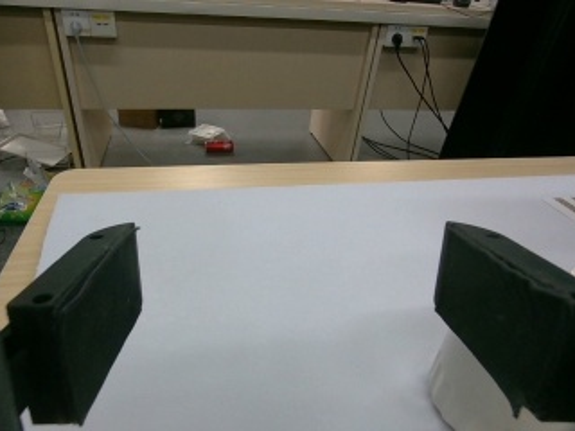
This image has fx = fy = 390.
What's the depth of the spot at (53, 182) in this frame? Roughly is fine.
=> 0.4m
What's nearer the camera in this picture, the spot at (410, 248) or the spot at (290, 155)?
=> the spot at (410, 248)
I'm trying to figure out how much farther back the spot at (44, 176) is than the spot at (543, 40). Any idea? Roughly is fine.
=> 0.3m
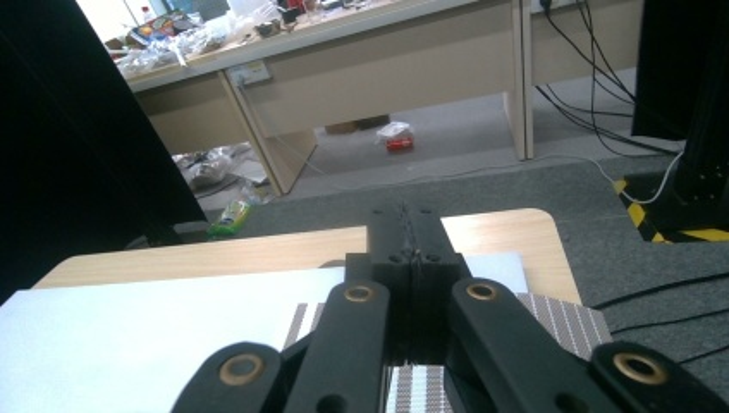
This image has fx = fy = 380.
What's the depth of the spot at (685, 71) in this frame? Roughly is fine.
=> 1.0m
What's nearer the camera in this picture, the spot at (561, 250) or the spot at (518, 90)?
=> the spot at (561, 250)
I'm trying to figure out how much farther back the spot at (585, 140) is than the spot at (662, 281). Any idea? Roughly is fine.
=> 0.6m
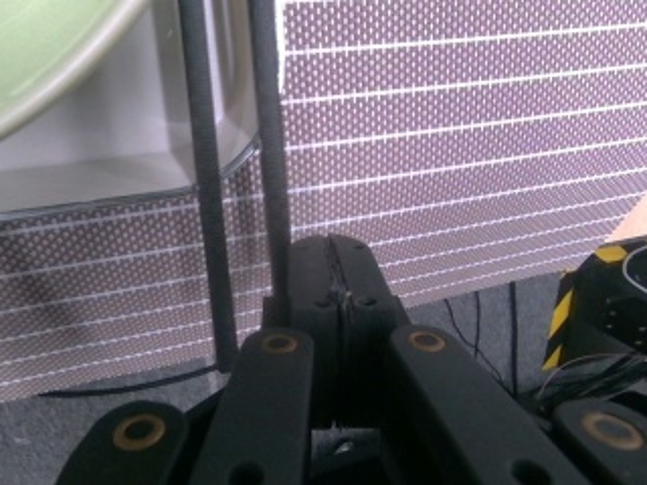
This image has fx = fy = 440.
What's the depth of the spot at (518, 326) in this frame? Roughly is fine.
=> 1.2m
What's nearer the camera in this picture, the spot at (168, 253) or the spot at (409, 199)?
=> the spot at (168, 253)
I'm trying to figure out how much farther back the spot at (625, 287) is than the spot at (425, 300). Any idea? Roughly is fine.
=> 1.0m
